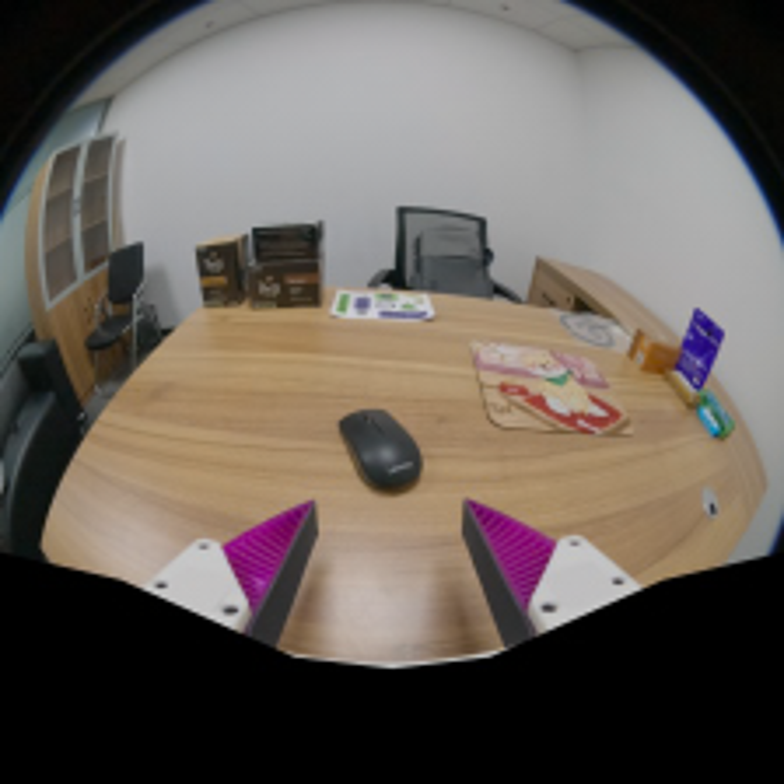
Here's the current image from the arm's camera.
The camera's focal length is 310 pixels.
I'm curious how wide the mouse at pixel x=386, y=456 is. (in cm)
about 5.7 centimetres
Of the paper at pixel x=390, y=306 and the mouse at pixel x=386, y=456, which is a longer way from the camera?
the paper
Tell me how far it is between the mouse at pixel x=386, y=456 and the paper at pixel x=390, y=306. (in cm)
about 40.3 centimetres
